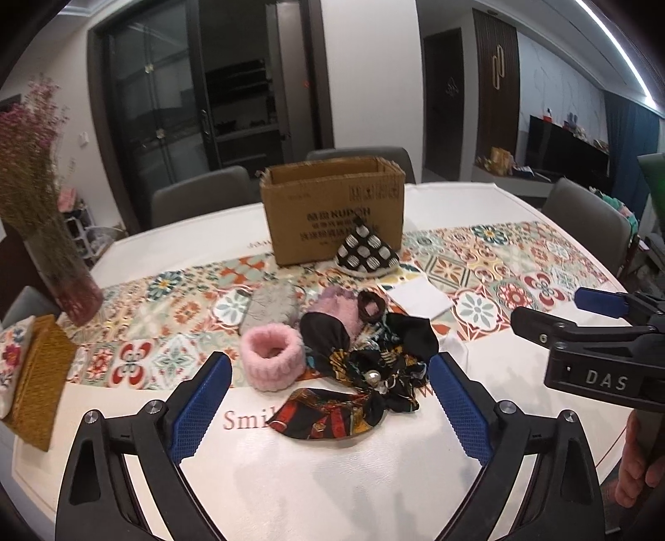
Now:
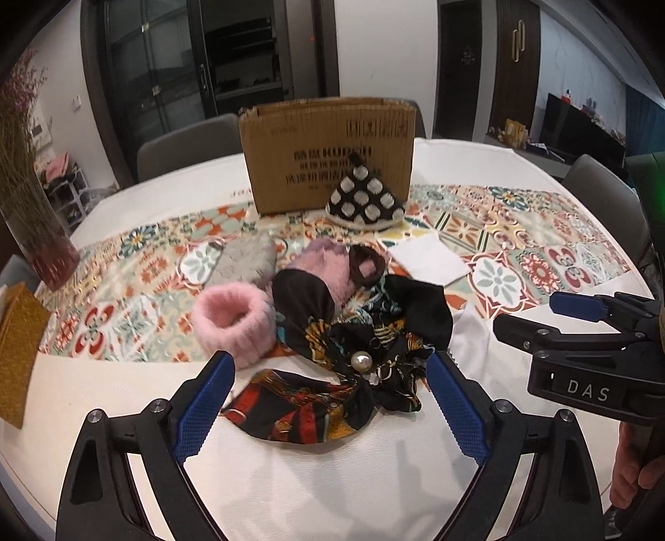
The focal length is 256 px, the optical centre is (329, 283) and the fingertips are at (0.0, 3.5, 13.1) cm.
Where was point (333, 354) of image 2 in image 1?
[351, 374]
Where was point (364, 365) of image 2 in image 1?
[375, 380]
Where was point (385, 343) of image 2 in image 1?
[389, 363]
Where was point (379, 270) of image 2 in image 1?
[381, 310]
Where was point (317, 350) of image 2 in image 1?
[340, 371]
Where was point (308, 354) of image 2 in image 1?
[332, 375]
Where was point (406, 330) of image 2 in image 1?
[404, 353]
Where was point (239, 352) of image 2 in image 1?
[281, 376]
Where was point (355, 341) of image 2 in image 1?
[367, 363]
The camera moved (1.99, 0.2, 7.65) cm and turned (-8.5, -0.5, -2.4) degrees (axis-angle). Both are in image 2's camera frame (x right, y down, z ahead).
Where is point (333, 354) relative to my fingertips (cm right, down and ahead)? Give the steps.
In image 1: (351, 374)
Lens distortion: too large to triangulate
Depth by eye ≈ 20.1 cm
Right of the camera ≈ 0.3 cm
Down from the camera ≈ 5.8 cm
Offset = (right, down, depth) - fingertips = (0.3, 5.8, 20.1) - (0.0, 3.5, 13.1) = (0.3, 2.3, 7.0) cm
If I closed now, would that point be between the fingertips? no
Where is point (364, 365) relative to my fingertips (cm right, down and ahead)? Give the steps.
In image 1: (375, 380)
Lens distortion: too large to triangulate
Depth by eye ≈ 19.0 cm
Right of the camera ≈ 2.7 cm
Down from the camera ≈ 6.4 cm
Offset = (right, down, depth) - fingertips = (2.7, 6.4, 19.0) - (0.0, 3.5, 13.1) = (2.7, 2.9, 5.9) cm
If I closed now, would that point be between the fingertips? no
